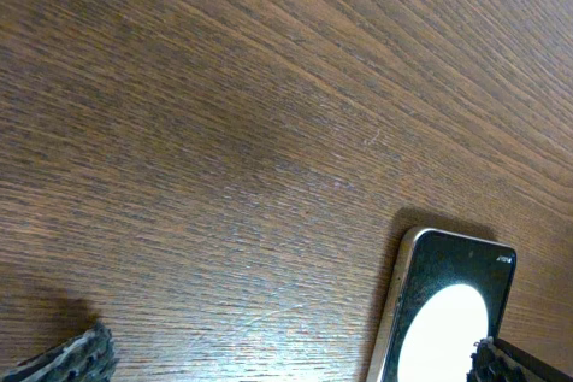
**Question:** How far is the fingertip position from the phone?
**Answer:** Approximately 0.09m.

